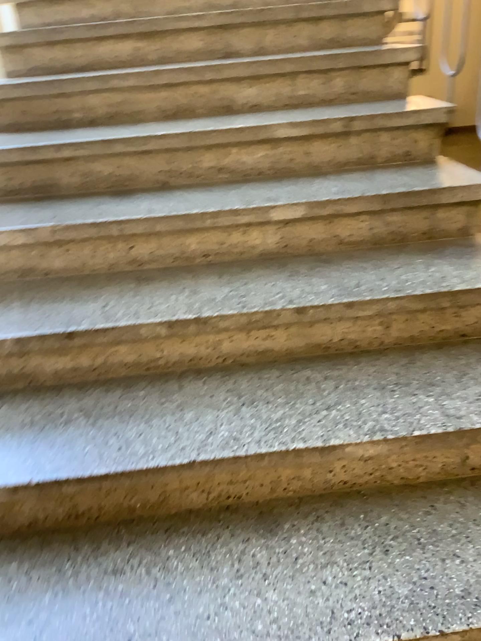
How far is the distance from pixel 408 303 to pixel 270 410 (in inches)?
17.7

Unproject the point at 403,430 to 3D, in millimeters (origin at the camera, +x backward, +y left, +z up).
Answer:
(-1099, -338, -242)

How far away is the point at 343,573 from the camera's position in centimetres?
99

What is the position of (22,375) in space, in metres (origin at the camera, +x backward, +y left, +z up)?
(-1.35, 0.55, -0.16)

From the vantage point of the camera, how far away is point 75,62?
6.90 feet

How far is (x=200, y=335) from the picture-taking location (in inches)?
52.2

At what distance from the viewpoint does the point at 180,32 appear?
6.99 ft

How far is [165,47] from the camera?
2119 mm

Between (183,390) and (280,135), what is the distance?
90cm

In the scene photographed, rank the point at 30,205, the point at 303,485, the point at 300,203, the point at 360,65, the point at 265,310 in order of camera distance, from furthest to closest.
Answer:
the point at 360,65
the point at 30,205
the point at 300,203
the point at 265,310
the point at 303,485

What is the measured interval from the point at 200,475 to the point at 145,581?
23 cm

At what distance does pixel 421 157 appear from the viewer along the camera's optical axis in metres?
1.73

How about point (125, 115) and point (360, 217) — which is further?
point (125, 115)

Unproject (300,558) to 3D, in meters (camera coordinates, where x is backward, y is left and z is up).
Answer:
(-1.03, -0.12, -0.47)

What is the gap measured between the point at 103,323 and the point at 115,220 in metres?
0.34

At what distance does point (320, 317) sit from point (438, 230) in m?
0.54

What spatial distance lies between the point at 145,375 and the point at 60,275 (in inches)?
17.1

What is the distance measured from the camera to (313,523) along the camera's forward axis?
1102 millimetres

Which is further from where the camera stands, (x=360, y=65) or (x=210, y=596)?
(x=360, y=65)

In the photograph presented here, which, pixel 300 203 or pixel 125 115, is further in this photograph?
pixel 125 115

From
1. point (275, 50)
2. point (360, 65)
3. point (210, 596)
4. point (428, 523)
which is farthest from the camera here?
point (275, 50)

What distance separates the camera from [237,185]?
1695 millimetres

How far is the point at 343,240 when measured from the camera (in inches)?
61.3
